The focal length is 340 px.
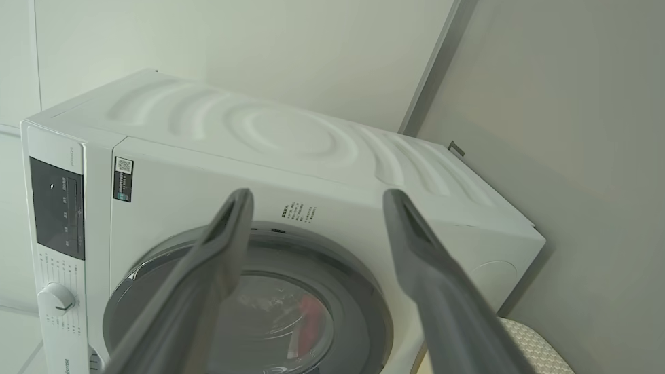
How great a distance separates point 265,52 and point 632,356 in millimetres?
943

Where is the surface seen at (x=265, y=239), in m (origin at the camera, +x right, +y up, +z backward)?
(-0.092, -0.072, -0.451)

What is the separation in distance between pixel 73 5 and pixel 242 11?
41.1cm

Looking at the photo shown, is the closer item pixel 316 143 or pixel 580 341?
pixel 580 341

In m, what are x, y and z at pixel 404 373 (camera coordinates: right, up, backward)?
(0.137, -0.358, -0.638)

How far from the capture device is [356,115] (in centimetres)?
100.8

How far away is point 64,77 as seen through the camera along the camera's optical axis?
84.7 centimetres

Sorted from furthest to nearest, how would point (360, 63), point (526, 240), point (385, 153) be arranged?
point (360, 63) > point (385, 153) > point (526, 240)

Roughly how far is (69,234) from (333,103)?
738mm

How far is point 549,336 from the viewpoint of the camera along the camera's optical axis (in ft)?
1.69

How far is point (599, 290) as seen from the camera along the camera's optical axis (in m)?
0.46

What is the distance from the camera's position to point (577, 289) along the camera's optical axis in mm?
493

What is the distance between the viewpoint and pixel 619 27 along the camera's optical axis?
522mm

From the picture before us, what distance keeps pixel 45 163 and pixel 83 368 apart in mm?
402

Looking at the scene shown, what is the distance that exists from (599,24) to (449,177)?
0.34 metres

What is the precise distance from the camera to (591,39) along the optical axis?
56.6 cm

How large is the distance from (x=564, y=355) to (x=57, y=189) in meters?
0.73

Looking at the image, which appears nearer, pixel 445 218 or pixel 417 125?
pixel 445 218

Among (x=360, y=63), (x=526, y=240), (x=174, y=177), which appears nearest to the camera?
(x=174, y=177)

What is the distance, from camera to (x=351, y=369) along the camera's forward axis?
59.3 centimetres

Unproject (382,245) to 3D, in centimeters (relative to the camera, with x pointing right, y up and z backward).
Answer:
(7.4, -8.7, -50.4)

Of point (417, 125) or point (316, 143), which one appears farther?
point (417, 125)

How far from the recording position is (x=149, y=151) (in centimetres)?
39.6
